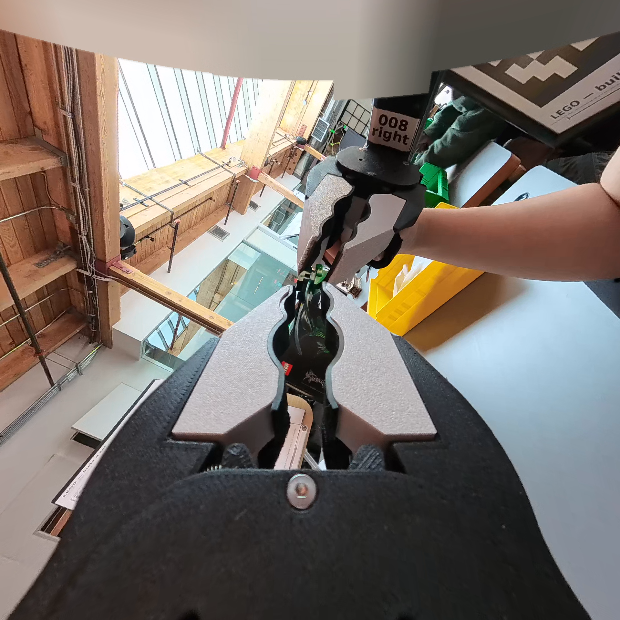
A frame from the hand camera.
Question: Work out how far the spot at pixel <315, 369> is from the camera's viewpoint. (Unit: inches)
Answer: Roughly 23.0 inches from the viewpoint.

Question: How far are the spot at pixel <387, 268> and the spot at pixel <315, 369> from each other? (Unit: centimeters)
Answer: It's about 38.5 centimeters.

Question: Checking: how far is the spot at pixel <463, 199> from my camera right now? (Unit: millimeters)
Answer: About 726 millimeters from the camera.

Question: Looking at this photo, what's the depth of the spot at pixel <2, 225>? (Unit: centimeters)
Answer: It's 238.9 centimeters away.

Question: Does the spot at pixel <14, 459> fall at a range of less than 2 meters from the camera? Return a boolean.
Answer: False

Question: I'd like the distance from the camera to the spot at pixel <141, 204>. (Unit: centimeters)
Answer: The spot at pixel <141, 204> sits about 407.7 centimeters away.

